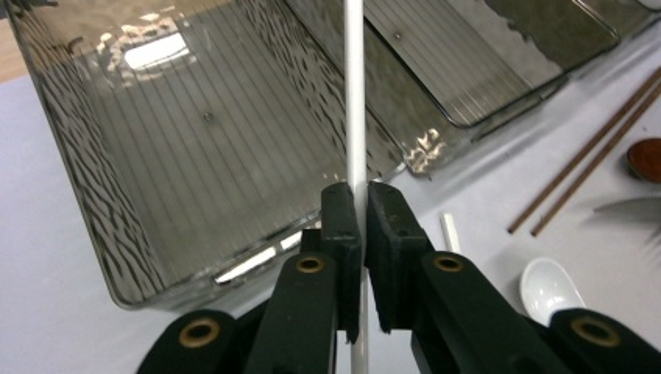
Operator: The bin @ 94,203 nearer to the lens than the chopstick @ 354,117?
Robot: No
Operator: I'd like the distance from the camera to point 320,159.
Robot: 0.259 m
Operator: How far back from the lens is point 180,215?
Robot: 0.234 m
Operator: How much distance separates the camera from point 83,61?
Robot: 0.277 m
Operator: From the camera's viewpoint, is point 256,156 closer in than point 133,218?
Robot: No
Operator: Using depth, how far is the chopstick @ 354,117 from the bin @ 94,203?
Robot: 0.147 m
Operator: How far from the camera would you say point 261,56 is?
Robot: 0.293 m
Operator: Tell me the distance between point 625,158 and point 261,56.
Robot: 0.325 m
